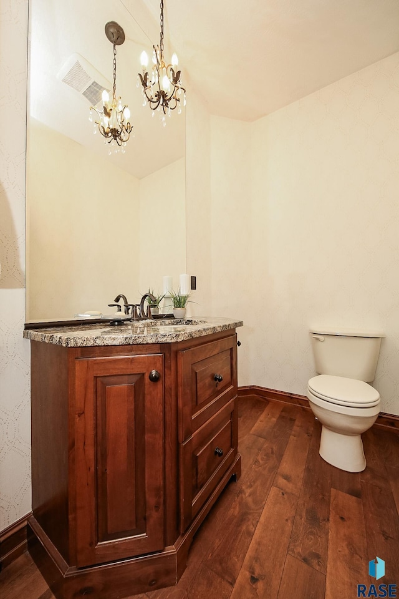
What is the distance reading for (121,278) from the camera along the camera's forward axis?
1438mm

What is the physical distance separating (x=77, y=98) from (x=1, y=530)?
6.29 feet

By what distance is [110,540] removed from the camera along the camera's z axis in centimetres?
81

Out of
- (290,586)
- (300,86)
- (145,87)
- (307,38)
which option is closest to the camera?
(290,586)

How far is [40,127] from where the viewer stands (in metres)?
1.05

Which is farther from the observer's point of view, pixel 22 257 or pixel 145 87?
pixel 145 87

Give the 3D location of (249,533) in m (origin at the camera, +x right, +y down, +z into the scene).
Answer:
(0.21, 1.00, 1.03)

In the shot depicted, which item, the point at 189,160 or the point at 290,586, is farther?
the point at 189,160

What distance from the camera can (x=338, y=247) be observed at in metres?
2.02

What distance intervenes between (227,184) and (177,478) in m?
2.30

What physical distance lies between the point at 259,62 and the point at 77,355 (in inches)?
92.9

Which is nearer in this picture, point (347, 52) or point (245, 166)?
point (347, 52)

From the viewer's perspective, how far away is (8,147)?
95 cm

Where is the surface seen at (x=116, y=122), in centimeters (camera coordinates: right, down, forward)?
(-48, -102, 139)

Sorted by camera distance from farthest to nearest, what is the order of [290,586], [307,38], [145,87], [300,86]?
[300,86], [307,38], [145,87], [290,586]

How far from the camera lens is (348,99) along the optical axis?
1.96 meters

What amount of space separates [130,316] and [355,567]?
138cm

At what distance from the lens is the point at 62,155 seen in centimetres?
115

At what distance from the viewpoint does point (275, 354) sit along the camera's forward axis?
2.33m

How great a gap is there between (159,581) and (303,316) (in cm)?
191

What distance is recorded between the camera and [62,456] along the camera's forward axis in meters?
0.81

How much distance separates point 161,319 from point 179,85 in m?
1.50

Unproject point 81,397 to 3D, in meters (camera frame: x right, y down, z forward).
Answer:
(-0.37, 0.31, 0.77)
